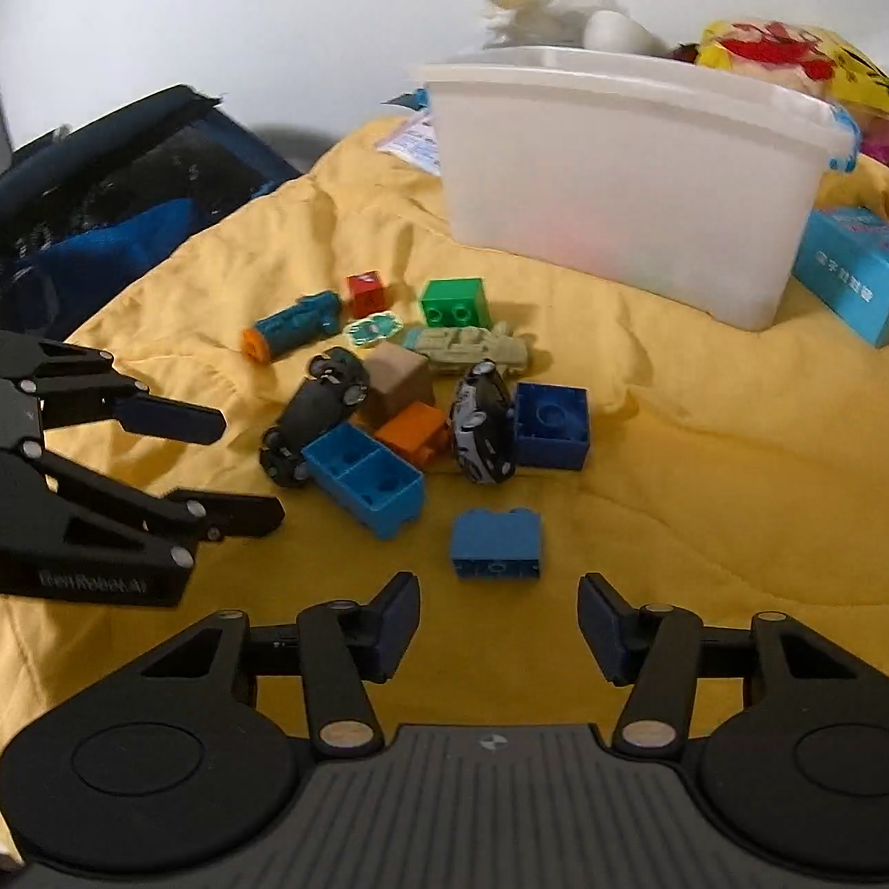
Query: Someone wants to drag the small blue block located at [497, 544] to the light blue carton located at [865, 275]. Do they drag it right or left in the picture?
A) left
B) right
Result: B
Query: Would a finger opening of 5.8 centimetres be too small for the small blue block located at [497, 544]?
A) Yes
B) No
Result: B
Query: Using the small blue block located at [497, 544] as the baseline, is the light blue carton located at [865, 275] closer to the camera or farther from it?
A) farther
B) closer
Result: A
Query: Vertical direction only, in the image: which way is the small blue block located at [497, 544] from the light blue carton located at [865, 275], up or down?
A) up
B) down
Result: B
